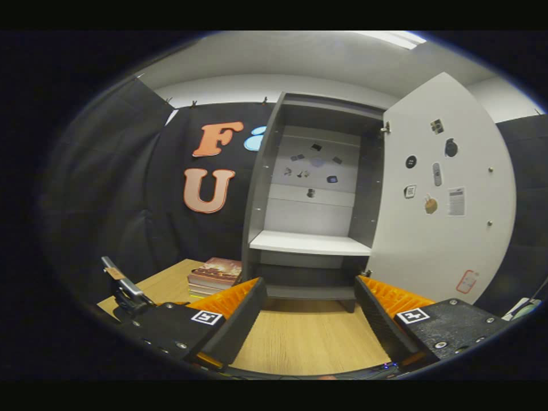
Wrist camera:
**What is the direct line distance between the point at (293, 113) and the point at (334, 197), in centimetres?**
47.0 cm

**Okay, how far behind the point at (347, 274) does the point at (334, 197) sit, in centimetres?**
12.2 cm

**What distance separates the point at (300, 125) from the camera, in centimetres?**
73.1 cm

**The point at (180, 183) is how far from the point at (300, 125), in centimetres?**
86.6 cm

**Is the point at (363, 229) in front of the point at (180, 183), as seen from the camera? (yes/no)**
yes

